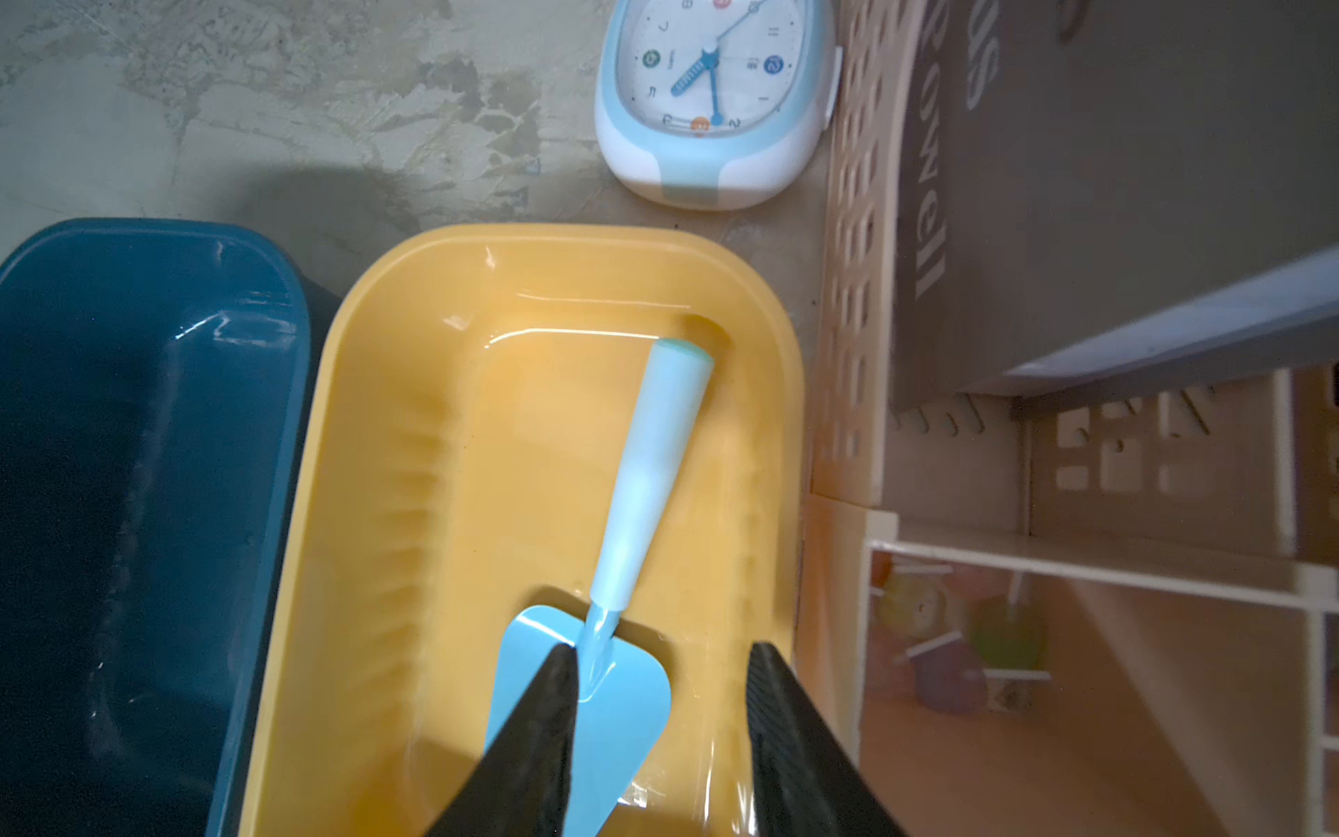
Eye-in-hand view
real length of the pale blue handle at pixel (676,376) (inches)? Roughly is fine.

4

What's the depth of the yellow box at pixel (495,329) in this frame (inches)? Roughly is fine.

9

Please determine how far apart the blue shovel at pixel (625,684) and the yellow box at pixel (495,329) are. Measure in inches. Roughly is fine.

6

